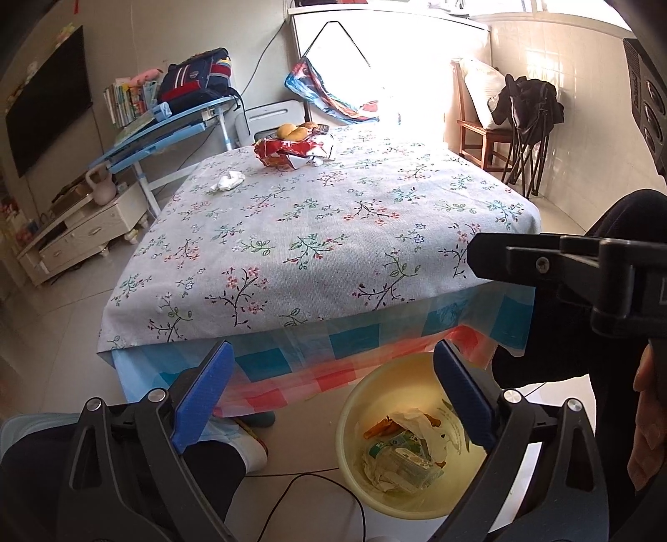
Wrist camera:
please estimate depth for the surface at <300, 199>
Estimated at 298 millimeters.
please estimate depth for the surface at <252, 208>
Estimated at 300 millimeters.
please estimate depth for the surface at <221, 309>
Estimated at 202 millimeters.
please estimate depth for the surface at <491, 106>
Estimated at 870 millimeters.
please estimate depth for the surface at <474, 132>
Estimated at 1237 millimeters.
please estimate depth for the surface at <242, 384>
Estimated at 297 millimeters.
